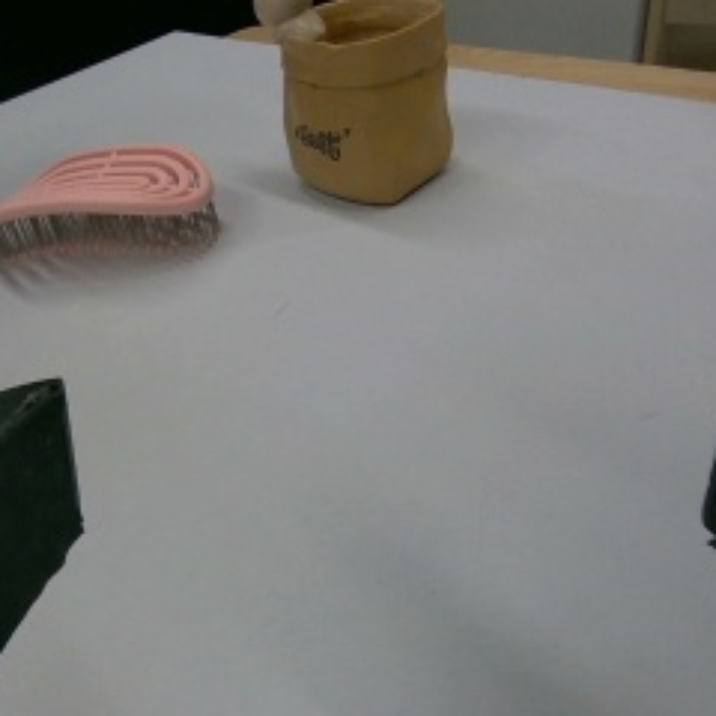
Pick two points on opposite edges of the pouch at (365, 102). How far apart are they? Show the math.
Physical span ≈ 7.5 cm
Endpoints: (286, 107), (447, 97)
Apparent span = √((447 − 286)² + (107 − 97)²) = 161 px
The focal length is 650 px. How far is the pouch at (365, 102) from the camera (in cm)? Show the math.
Depth = focal length × physical span / apparent span = 650 × 7.5 / 161 = 30.3 cm
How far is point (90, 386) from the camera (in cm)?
24.9
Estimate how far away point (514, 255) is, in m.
0.268
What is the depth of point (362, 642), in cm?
15.7
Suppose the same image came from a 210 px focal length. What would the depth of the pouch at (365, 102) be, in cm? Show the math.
Depth = focal length × physical span / apparent span = 210 × 7.5 / 161 = 9.8 cm
